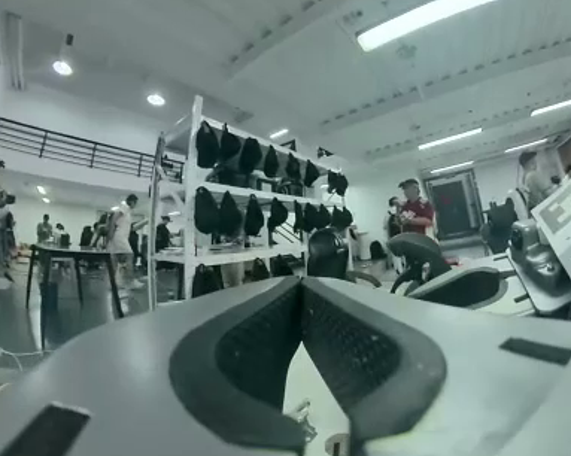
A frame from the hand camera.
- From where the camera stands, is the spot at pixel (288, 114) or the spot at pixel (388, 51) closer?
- the spot at pixel (388, 51)
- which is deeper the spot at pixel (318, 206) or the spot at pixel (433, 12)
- the spot at pixel (318, 206)
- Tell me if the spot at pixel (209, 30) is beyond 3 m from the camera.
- no
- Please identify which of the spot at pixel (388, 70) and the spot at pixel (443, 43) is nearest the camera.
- the spot at pixel (443, 43)
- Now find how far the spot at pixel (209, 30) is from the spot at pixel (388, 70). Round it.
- 2.1 m
